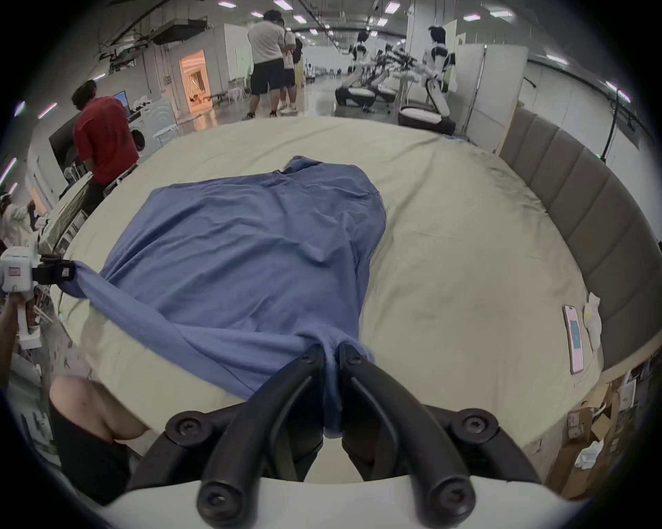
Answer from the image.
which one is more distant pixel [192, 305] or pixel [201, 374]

Farther: pixel [192, 305]

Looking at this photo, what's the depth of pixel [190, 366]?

6.9 in or so.

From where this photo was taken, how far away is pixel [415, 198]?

Maybe 15.4 in.

